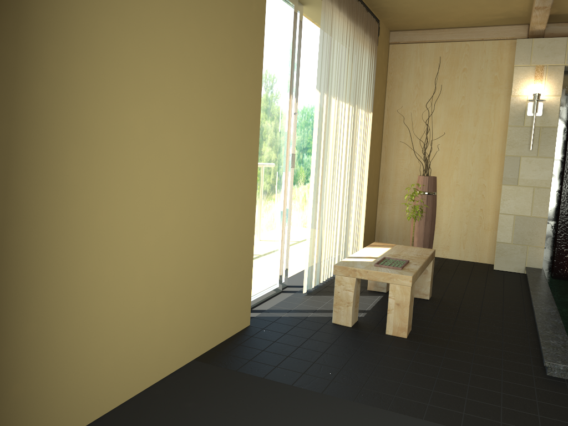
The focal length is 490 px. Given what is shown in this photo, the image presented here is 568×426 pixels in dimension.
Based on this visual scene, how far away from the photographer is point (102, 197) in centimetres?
191

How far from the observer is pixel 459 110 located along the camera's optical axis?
5652 millimetres

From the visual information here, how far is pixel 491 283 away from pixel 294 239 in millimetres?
2628

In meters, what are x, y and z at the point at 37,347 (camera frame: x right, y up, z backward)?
(-0.85, -0.49, -1.70)

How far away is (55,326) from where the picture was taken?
5.77ft

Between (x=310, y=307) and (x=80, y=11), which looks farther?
(x=310, y=307)

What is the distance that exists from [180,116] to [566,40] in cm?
436

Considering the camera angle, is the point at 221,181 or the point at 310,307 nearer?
the point at 221,181

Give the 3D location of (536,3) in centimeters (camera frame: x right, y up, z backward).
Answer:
(215, 172, -418)

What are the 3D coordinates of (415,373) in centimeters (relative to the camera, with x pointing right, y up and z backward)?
(69, -89, -260)

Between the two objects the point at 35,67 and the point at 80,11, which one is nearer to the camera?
the point at 35,67

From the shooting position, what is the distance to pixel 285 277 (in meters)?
4.14

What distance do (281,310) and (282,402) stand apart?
1.31m

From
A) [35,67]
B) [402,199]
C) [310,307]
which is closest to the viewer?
[35,67]

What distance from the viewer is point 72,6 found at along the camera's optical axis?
1701 millimetres

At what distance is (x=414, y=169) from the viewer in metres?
5.91

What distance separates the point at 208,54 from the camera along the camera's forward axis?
8.14ft

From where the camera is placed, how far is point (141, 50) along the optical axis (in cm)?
203

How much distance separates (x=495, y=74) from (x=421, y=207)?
5.98 ft

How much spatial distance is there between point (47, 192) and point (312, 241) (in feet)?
8.49

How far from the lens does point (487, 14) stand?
5.06 meters

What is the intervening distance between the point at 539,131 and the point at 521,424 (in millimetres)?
3729

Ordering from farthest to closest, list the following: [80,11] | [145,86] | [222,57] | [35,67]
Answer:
[222,57] → [145,86] → [80,11] → [35,67]
